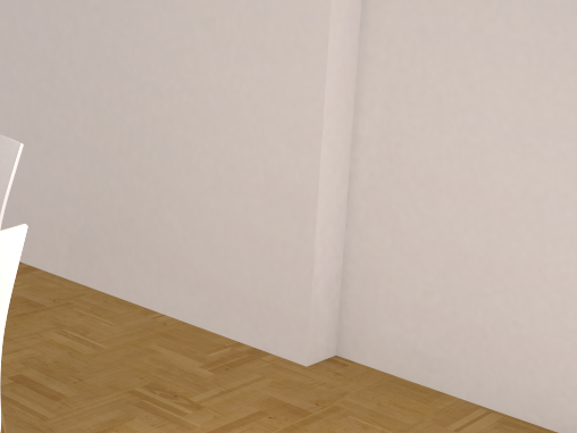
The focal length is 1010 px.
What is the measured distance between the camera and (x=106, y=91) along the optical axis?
171 inches

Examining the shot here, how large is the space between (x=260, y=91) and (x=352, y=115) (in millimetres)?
359

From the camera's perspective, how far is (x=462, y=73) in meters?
3.42

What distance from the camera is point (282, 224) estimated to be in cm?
379

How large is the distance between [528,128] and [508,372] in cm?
83

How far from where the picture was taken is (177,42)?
4024 millimetres

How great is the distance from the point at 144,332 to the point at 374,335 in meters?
0.93

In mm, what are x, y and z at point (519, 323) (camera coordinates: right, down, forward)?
(775, 357, 3415)

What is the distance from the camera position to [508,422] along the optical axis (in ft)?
11.3

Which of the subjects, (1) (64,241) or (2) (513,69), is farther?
(1) (64,241)

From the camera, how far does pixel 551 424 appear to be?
3.39 meters

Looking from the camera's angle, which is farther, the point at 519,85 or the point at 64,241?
the point at 64,241

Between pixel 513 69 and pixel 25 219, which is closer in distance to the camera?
pixel 513 69

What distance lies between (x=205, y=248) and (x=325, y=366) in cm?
69

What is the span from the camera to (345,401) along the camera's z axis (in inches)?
138

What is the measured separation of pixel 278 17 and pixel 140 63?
2.57ft

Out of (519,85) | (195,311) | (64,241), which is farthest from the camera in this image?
(64,241)

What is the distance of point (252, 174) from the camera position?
3.86 m

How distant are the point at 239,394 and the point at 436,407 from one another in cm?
68

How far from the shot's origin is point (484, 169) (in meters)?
3.42

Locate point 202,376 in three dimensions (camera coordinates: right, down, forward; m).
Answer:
(-0.31, 0.57, 3.65)

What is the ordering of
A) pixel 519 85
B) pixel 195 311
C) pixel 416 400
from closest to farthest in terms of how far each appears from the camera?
pixel 519 85 < pixel 416 400 < pixel 195 311

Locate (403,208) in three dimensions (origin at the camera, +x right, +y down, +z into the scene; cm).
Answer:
(42, -3, 365)
